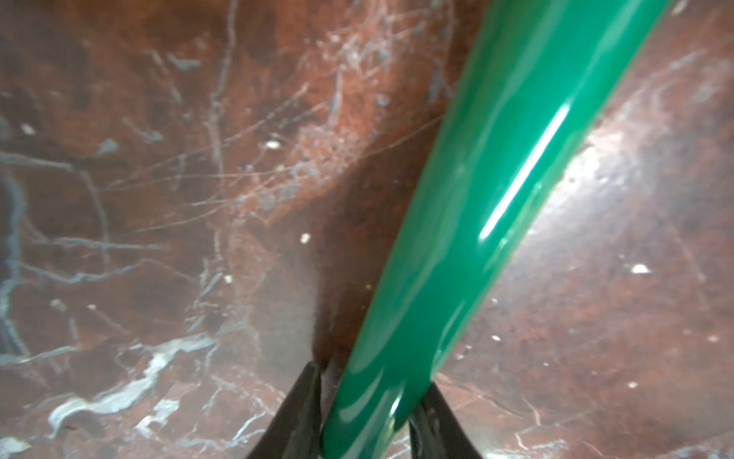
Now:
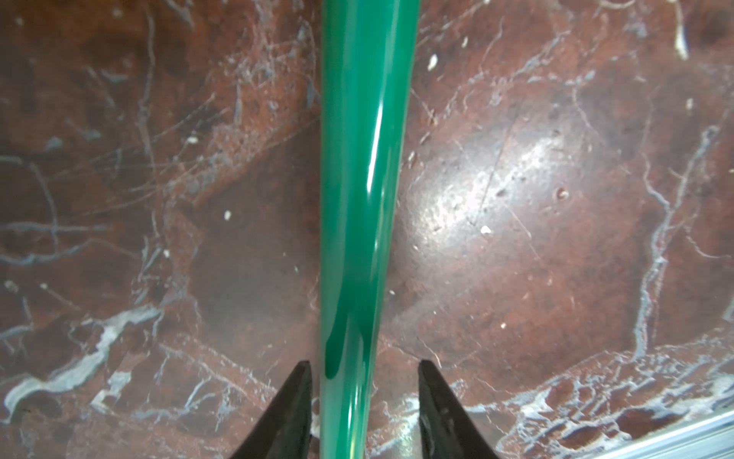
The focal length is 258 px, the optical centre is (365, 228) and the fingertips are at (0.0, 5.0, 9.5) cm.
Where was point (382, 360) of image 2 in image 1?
[465, 412]
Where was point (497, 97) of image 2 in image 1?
[708, 89]
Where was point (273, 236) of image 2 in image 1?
[358, 265]
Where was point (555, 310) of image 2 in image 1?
[710, 372]
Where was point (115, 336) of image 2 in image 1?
[164, 364]
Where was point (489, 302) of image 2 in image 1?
[621, 357]
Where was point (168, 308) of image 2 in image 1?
[224, 339]
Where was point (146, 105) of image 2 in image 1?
[220, 100]
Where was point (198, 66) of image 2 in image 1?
[290, 47]
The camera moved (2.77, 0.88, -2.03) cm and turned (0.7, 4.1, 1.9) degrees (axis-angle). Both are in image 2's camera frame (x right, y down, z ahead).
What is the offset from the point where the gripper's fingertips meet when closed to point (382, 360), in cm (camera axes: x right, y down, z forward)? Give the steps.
Match in image 1: (465, 412)
Lens distortion: small
Without the rotation = (465, 412) rotated by (-0.7, -4.1, -1.9) degrees = (451, 409)
Disparity in x = 451 - 382 = 69 px
Pixels from centre = 451 - 365 = 86 px
Depth = (focal length * move right - pixels from centre * move ahead) / disparity = (258 * 2.77 - 86 * (-2.03)) / 69 = (714.66 - (-174.58)) / 69 = 889.24 / 69 = 12.9 cm
Right of the camera: about 0.8 cm
Down from the camera: about 6.2 cm
Offset = (right, down, depth) - fingertips = (0.8, 6.2, 12.9) - (0.0, 5.0, 9.5) = (0.8, 1.2, 3.4) cm
Between the fingers? no
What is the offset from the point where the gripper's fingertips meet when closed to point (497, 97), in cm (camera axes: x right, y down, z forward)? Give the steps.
Match in image 1: (708, 89)
Lens distortion: small
Without the rotation = (708, 89) rotated by (-0.7, -4.1, -1.9) degrees = (655, 94)
Disparity in x = 655 - 497 = 158 px
Pixels from centre = 655 - 365 = 290 px
Depth = (focal length * move right - pixels from centre * move ahead) / disparity = (258 * 2.77 - 290 * (-2.03)) / 158 = (714.66 - (-588.7)) / 158 = 1303.36 / 158 = 8.2 cm
Right of the camera: about 4.2 cm
Down from the camera: about -3.9 cm
Offset = (right, down, depth) - fingertips = (4.2, -3.9, 8.2) - (0.0, 5.0, 9.5) = (4.2, -8.9, -1.3) cm
Between the fingers? no
